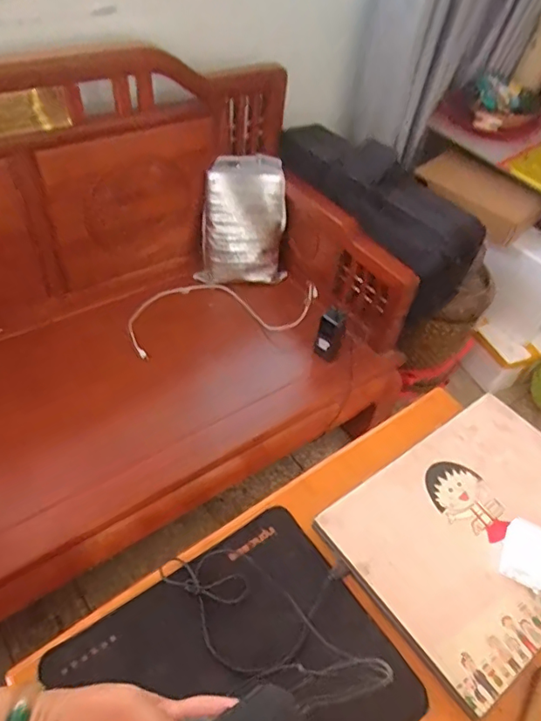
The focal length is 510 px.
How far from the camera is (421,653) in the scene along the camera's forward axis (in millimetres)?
504

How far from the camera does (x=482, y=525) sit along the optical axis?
0.586 meters

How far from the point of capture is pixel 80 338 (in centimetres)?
122.0

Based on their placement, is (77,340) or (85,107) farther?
(77,340)

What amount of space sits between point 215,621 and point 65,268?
3.132 ft

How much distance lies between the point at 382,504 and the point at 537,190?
1281mm

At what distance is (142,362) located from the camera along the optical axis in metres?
1.227

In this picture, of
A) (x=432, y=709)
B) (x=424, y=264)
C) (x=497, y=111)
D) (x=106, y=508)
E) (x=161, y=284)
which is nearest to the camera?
(x=432, y=709)

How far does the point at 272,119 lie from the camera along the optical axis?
1.277m

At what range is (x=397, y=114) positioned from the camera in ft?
4.885

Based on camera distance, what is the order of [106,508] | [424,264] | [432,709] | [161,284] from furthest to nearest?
[161,284]
[424,264]
[106,508]
[432,709]

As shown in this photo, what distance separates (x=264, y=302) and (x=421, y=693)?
3.401 ft

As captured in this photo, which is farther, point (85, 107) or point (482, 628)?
point (85, 107)

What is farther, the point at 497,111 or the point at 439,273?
the point at 497,111

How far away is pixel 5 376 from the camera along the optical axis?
1.178 meters

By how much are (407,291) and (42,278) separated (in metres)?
0.854

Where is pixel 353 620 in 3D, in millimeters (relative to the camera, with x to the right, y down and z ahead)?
(86, 267, 524)

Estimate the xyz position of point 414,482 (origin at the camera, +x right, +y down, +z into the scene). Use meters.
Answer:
(0.176, 0.148, 0.620)

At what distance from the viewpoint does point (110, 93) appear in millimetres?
1024

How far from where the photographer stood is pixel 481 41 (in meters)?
1.588

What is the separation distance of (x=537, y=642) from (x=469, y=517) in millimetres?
135

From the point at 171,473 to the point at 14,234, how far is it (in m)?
0.602

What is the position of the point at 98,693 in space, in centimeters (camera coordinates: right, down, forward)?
(-9.9, 19.1, 29.3)
